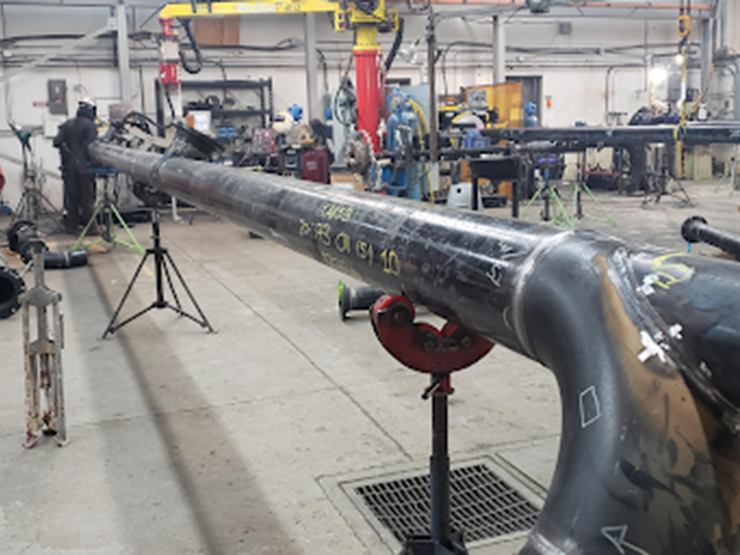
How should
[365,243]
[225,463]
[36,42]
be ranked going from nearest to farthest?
[365,243] → [225,463] → [36,42]

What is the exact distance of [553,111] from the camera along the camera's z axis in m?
17.0

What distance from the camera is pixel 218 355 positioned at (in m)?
4.75

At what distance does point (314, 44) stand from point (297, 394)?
1130 centimetres

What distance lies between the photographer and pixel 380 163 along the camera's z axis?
7.83 meters

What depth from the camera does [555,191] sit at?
10488mm

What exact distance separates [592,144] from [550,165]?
184cm

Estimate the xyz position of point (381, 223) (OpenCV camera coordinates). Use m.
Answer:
(0.02, -0.10, 1.51)

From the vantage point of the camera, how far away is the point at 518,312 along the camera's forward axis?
109 cm

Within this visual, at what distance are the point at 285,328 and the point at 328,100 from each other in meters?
9.49

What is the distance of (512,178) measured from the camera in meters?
7.42

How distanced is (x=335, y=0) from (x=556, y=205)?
5.13 m

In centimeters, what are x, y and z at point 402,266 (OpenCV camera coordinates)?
(6, -2, 140)

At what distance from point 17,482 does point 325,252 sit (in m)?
2.05

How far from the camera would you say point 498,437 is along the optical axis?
341cm

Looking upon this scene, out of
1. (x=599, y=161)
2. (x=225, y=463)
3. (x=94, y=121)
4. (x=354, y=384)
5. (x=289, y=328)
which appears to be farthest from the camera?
(x=599, y=161)

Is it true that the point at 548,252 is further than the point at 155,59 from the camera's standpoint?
No

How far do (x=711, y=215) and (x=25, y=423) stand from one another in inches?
363

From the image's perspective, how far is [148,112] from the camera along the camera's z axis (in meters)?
13.6

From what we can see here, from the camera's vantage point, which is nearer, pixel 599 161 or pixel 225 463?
pixel 225 463

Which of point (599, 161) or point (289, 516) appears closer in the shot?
point (289, 516)

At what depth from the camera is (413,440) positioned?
3.39 meters

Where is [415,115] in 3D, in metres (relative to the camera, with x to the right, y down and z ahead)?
(0.57, -2.01, 9.64)
